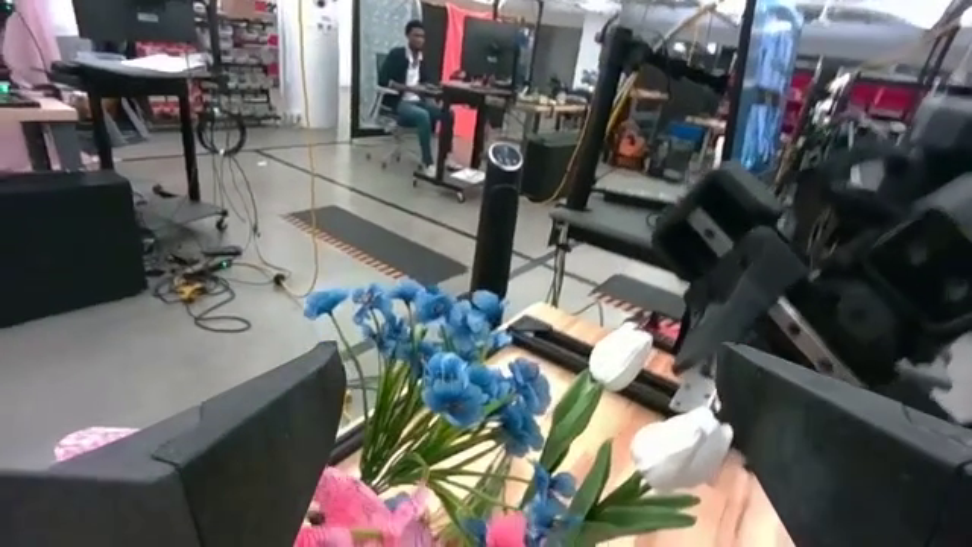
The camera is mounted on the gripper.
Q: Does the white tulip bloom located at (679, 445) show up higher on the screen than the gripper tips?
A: no
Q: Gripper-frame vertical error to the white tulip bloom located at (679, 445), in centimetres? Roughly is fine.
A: down: 11 cm
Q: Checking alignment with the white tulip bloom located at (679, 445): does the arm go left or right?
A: right
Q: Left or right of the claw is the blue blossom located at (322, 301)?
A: left
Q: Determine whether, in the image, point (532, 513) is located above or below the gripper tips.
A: below
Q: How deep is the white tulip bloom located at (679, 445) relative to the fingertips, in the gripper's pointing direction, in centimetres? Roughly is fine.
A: about 10 cm
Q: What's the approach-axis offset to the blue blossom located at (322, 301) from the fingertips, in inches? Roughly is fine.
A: about 9 in
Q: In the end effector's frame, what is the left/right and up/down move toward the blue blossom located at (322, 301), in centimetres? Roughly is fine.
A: left: 13 cm, down: 8 cm
